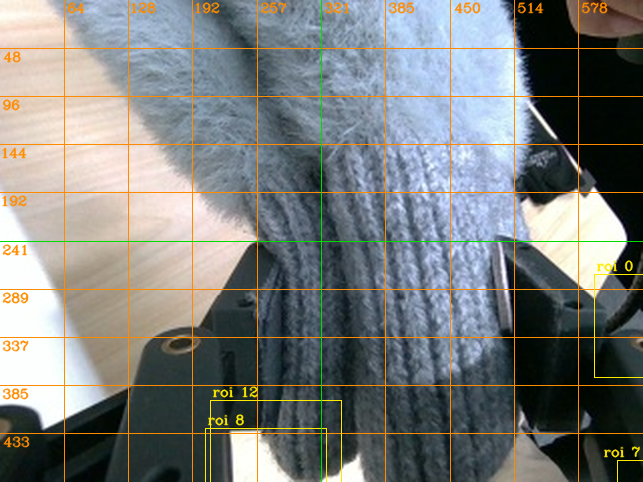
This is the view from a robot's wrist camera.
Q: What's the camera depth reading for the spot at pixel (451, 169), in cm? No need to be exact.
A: 8 centimeters
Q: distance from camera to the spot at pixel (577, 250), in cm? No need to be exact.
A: 42 centimeters
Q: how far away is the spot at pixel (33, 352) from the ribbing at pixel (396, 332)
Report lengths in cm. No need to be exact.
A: 18 centimeters
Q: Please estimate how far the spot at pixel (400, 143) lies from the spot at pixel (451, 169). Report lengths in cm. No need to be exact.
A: 1 centimeter
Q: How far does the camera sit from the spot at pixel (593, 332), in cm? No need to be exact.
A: 7 centimeters
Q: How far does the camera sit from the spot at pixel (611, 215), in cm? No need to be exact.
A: 48 centimeters
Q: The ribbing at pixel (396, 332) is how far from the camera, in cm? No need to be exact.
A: 8 centimeters
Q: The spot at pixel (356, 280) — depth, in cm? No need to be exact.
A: 8 centimeters
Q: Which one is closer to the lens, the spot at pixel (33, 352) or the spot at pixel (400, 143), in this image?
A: the spot at pixel (400, 143)
